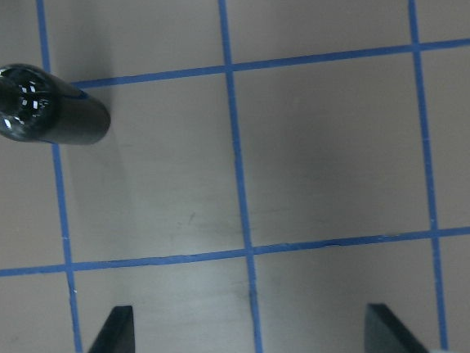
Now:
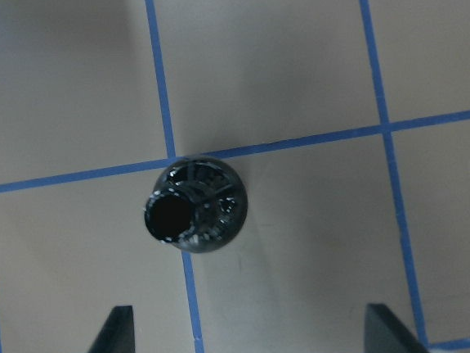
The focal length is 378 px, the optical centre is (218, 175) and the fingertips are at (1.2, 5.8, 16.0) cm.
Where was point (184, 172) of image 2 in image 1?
[9, 72]
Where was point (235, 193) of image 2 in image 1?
[51, 98]
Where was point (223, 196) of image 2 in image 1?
[37, 96]
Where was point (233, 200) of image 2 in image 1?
[47, 102]
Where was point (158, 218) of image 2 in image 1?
out of view
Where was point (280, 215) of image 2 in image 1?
[138, 138]
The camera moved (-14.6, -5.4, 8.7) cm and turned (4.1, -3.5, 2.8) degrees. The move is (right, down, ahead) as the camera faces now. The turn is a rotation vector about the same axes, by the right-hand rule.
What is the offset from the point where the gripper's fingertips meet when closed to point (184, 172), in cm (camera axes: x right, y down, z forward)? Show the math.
Match in image 1: (9, 72)
Lens distortion: small
Without the rotation = (9, 72) rotated by (-4.1, 3.5, -2.8) degrees = (37, 112)
Shift in x = 37 - 184 = -147 px
Pixels from centre = 37 - 218 = -181 px
Depth = (focal length × move right - pixels from centre × move ahead) / shift = (378 × (-14.6) - (-181) × 8.7) / (-147) = (-5518.8 - (-1574.7)) / (-147) = -3944.1 / (-147) = 26.8 cm
Right of the camera = (x - centre x) × depth / focal length = (184 - 218) × 26.8 / 378 = -2.4 cm
Down from the camera = (y - centre y) × depth / focal length = (172 - 175) × 26.8 / 378 = -0.2 cm
Offset = (right, down, depth) - fingertips = (-2.4, -0.2, 26.8) - (1.2, 5.8, 16.0) = (-3.6, -6.0, 10.8) cm
If I closed now, would that point be between the fingertips? no
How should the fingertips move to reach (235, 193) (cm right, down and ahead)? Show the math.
Match in image 1: (51, 98)
Lens distortion: small
Without the rotation = (51, 98) rotated by (-4.1, 3.5, -2.8) degrees = (77, 135)
Shift in x = 77 - 235 = -158 px
Pixels from centre = 77 - 218 = -141 px
Depth = (focal length × move right - pixels from centre × move ahead) / shift = (378 × (-14.6) - (-141) × 8.7) / (-158) = (-5518.8 - (-1226.7)) / (-158) = -4292.1 / (-158) = 27.2 cm
Right of the camera = (x - centre x) × depth / focal length = (235 - 218) × 27.2 / 378 = 1.2 cm
Down from the camera = (y - centre y) × depth / focal length = (193 - 175) × 27.2 / 378 = 1.3 cm
Offset = (right, down, depth) - fingertips = (1.2, 1.3, 27.2) - (1.2, 5.8, 16.0) = (0.0, -4.5, 11.2) cm
If I closed now, would that point be between the fingertips? no
